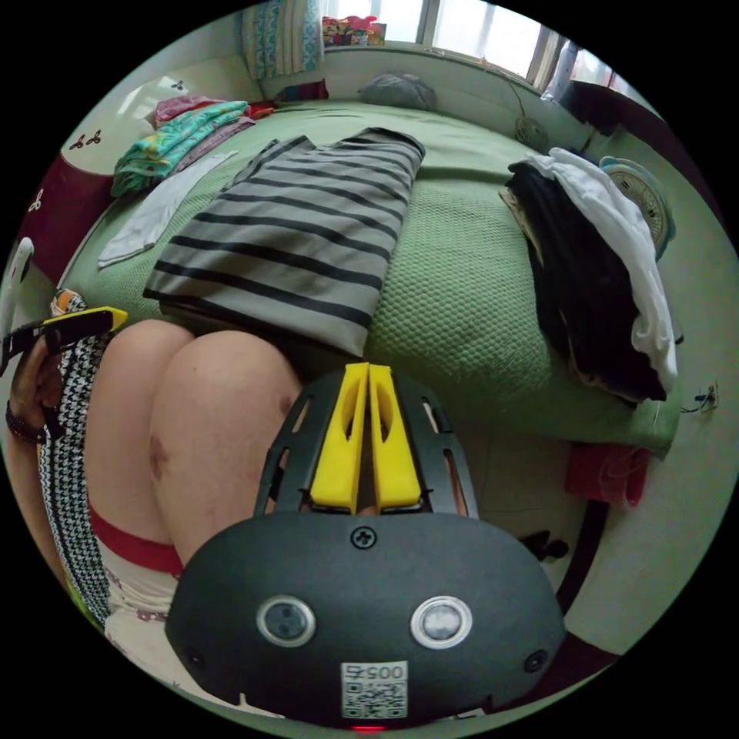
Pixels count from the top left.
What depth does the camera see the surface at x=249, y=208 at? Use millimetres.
147 millimetres
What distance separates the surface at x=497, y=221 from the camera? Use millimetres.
207 millimetres
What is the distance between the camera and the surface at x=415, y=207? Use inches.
8.4 inches
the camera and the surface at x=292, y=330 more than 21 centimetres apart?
nope
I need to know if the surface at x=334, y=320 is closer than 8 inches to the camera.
yep
